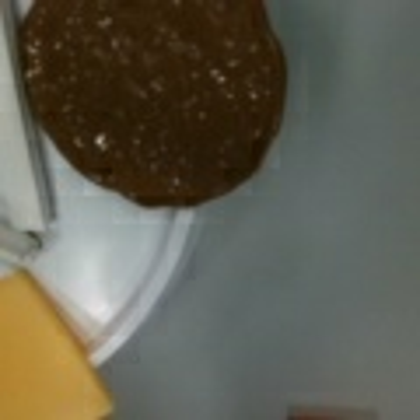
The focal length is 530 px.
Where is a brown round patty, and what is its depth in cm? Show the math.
Location: (155, 103)
Edges: (33, 103), (281, 103)
Apparent size = 281 - 33 = 248 px
Real size: about 7.0 cm
Depth = focal length * real size / apparent size = 530 * 7.0 / 248 = 15.0 cm
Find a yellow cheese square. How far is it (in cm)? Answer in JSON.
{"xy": [47, 372], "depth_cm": 19.4}
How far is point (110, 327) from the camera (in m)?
0.19
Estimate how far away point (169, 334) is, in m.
0.31
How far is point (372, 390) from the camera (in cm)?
30.9
